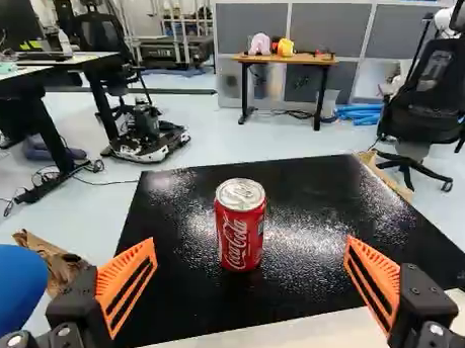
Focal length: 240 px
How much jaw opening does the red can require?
5.5cm
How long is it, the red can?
11.6cm
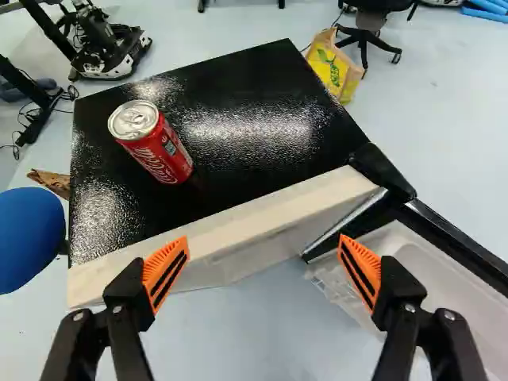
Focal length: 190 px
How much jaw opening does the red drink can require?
5.8cm
